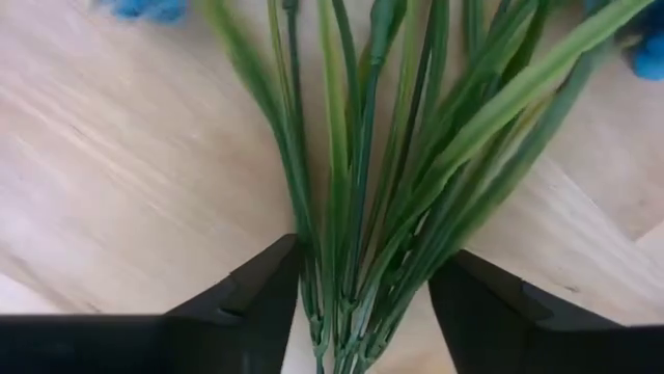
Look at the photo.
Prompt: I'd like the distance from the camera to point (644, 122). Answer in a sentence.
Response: Along the camera's viewing axis, point (644, 122) is 8.3 centimeters out.

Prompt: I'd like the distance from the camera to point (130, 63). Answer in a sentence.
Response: Along the camera's viewing axis, point (130, 63) is 8.2 centimeters out.

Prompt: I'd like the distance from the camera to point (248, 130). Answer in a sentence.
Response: Along the camera's viewing axis, point (248, 130) is 8.4 centimeters out.

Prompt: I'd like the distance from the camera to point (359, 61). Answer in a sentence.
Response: Along the camera's viewing axis, point (359, 61) is 8.3 centimeters out.

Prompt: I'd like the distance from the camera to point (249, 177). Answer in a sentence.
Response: Along the camera's viewing axis, point (249, 177) is 8.9 centimeters out.

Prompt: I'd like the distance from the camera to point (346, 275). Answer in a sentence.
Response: Along the camera's viewing axis, point (346, 275) is 9.8 centimeters out.

